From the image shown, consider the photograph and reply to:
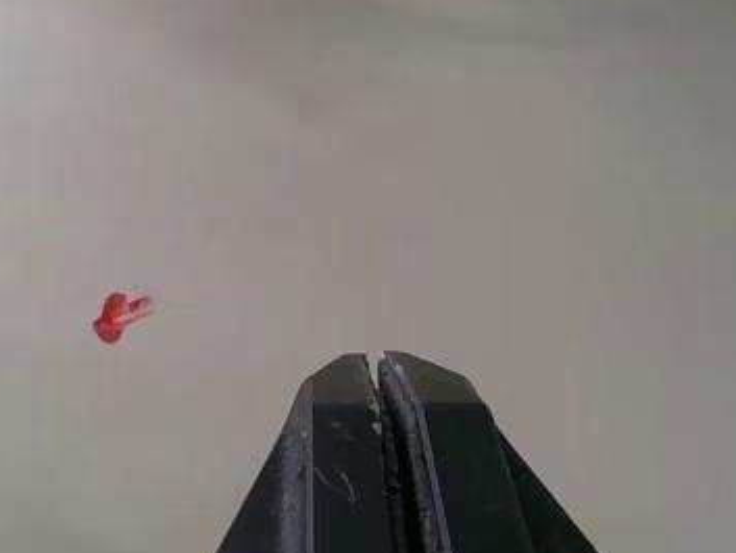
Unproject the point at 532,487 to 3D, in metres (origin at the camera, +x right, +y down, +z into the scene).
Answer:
(0.014, 0.018, 0.071)

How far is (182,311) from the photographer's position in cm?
18.0

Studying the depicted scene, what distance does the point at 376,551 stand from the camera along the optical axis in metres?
0.062

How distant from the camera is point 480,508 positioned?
0.066 metres

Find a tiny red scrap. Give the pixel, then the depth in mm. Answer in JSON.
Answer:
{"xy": [115, 316], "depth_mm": 177}

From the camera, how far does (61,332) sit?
17.3cm

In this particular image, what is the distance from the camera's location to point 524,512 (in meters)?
0.068

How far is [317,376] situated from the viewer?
84 millimetres

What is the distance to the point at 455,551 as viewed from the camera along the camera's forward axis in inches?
2.45

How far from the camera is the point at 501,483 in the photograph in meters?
0.069
